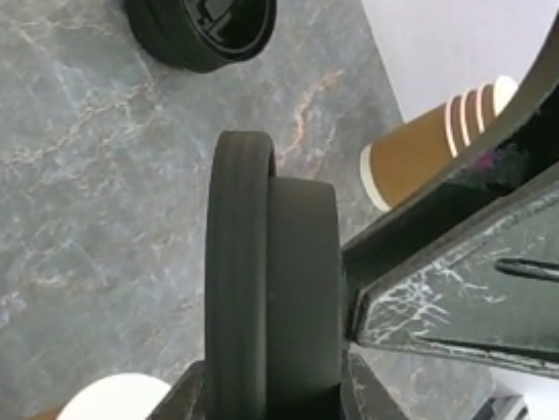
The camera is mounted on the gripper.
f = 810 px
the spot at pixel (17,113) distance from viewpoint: 42.2 centimeters.
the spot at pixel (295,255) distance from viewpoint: 12.8 centimeters.
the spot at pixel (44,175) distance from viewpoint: 42.5 centimeters.
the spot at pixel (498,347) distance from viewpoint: 18.7 centimeters.
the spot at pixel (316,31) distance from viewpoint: 69.5 centimeters.
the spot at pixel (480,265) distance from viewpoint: 18.2 centimeters.
